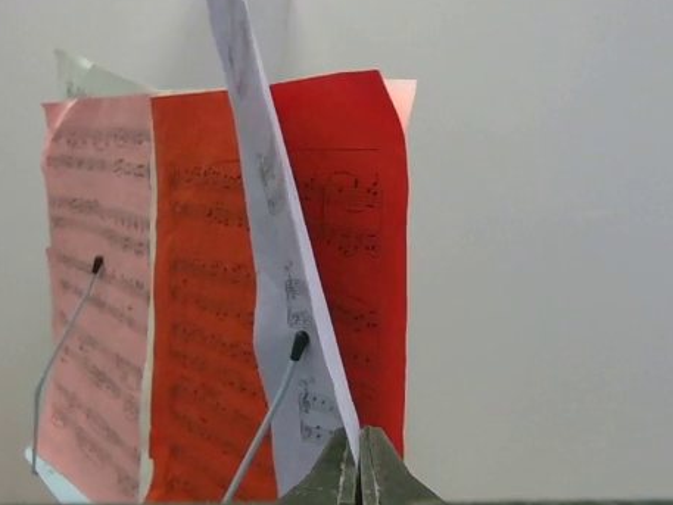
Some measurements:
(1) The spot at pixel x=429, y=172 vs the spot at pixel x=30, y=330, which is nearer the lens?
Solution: spot at pixel x=429, y=172
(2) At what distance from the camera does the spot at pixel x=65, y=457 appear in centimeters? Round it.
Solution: 51
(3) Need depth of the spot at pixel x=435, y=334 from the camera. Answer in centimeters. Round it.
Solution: 78
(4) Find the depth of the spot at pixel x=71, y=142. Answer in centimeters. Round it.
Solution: 49
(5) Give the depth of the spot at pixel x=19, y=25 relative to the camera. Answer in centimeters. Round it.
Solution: 81
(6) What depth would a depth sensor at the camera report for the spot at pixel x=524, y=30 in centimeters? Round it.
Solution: 67
